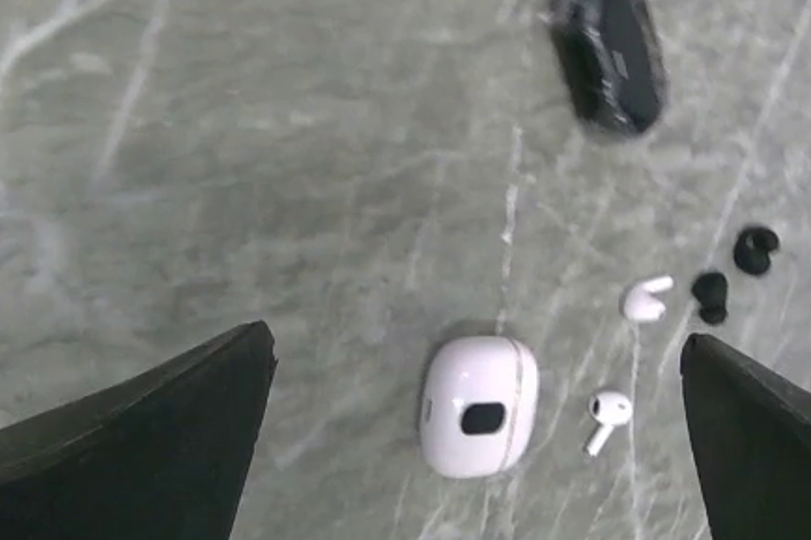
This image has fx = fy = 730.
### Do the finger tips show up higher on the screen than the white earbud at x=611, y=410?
Yes.

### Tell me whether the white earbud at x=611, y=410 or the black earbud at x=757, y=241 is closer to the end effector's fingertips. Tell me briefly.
The white earbud.

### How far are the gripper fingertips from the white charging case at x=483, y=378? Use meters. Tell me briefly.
Something like 0.12 meters.

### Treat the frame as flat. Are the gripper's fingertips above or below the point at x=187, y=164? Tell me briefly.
In the frame, the gripper's fingertips are below the point at x=187, y=164.

